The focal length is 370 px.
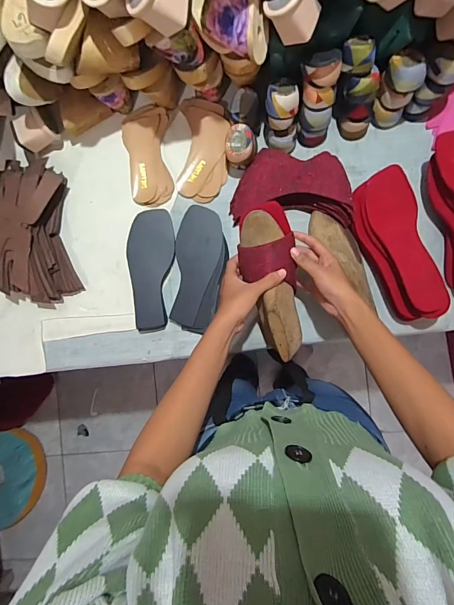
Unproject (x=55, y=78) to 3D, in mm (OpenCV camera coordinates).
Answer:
(-258, -336, 549)

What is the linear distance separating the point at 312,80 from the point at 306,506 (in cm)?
56.5

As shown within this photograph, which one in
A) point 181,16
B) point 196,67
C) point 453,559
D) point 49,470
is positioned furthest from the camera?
point 49,470

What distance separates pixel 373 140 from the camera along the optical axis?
66.7 centimetres

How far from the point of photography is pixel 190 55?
0.533 metres

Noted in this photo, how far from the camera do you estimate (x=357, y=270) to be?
23.62 inches

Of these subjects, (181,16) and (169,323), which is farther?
(169,323)

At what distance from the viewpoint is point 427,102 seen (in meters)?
0.599

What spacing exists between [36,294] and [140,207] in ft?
0.792

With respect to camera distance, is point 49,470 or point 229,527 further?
point 49,470

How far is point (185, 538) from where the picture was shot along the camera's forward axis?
0.225m

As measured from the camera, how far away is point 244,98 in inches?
24.38

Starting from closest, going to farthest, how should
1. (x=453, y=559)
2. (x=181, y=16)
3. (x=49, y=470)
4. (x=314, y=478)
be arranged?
(x=453, y=559) < (x=314, y=478) < (x=181, y=16) < (x=49, y=470)

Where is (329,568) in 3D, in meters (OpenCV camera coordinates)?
(0.060, 0.156, 0.216)

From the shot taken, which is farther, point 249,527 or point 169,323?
point 169,323

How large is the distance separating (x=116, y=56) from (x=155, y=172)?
7.36 inches

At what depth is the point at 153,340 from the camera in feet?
2.186

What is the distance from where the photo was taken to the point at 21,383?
4.477 feet

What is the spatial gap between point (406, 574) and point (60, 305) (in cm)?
65.3

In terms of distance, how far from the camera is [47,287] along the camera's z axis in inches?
25.49

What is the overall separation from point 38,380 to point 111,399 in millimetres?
284

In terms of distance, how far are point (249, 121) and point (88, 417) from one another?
1247mm

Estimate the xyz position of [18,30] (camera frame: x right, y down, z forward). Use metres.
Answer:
(-0.288, -0.375, 0.505)
